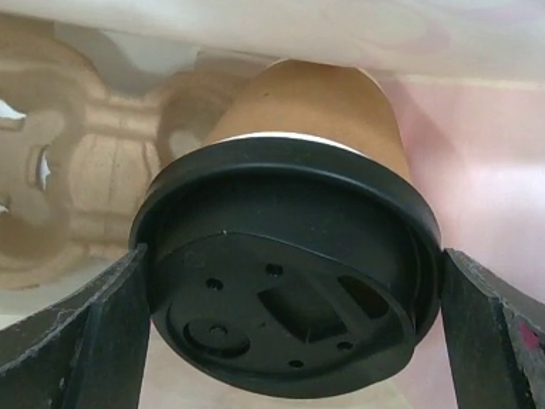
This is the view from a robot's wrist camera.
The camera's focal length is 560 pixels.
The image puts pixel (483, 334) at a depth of 111 millimetres.
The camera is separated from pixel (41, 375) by 85 millimetres.
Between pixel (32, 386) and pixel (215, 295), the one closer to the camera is pixel (32, 386).
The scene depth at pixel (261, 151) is 127 millimetres.
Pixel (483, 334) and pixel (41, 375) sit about 81 millimetres from each other.
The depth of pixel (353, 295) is 133 millimetres.
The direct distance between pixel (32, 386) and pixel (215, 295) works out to 63 millimetres.
